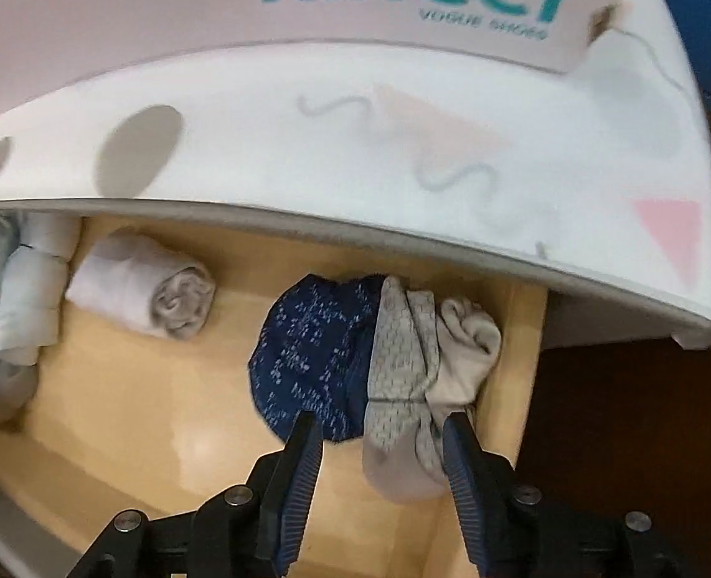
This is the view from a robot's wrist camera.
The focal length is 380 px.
Input: In this picture, how far from the camera is pixel (264, 280) in m? Round it. Just the number.
Output: 0.24
Input: Determine the distance from pixel (205, 127) to pixel (550, 119). (Unit: m) Round it. Just the number.
Output: 0.10
Input: Which object, pixel (550, 119) or pixel (457, 345), has more distance to the camera?
Output: pixel (457, 345)
Input: Tell me which of pixel (459, 575) and pixel (183, 536) is more distant from the lens.
Output: pixel (459, 575)
Input: How far from the camera would you say pixel (372, 121) is in m? Round it. Just the number.
Output: 0.10
Input: What's the distance to pixel (205, 127) from the camera position in m? Round it. Just the number.
Output: 0.10
